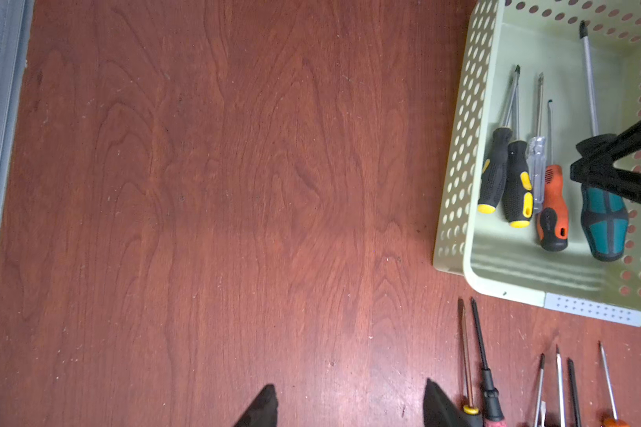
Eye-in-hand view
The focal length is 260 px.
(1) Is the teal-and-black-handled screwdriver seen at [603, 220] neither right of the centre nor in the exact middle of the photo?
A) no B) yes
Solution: A)
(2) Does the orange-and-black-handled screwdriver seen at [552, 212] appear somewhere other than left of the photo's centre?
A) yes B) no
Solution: A)
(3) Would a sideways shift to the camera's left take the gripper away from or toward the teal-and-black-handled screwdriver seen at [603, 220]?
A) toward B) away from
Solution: B)
